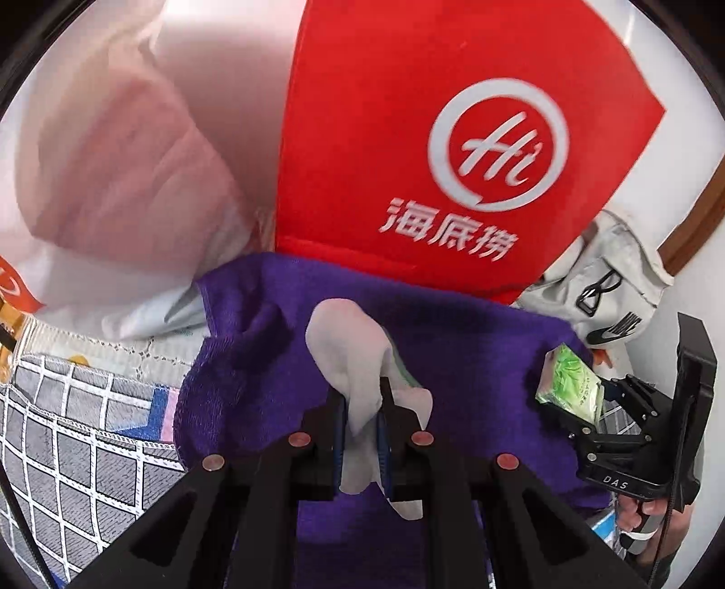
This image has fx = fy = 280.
What depth does the camera see the spot at <437, 316> at? 22 cm
what is distance between the spot at <437, 316> and the spot at <220, 282> 16 cm
Estimate the camera's range to the spot at <166, 472>. 12 cm
What depth does the camera see the spot at <415, 525> at? 14 cm
At what distance from the camera does the spot at <220, 282> appear? 15 cm
Depth reading at the spot at <534, 143>? 11 cm
Farther one, the spot at <252, 114> or the spot at <418, 540>? the spot at <252, 114>
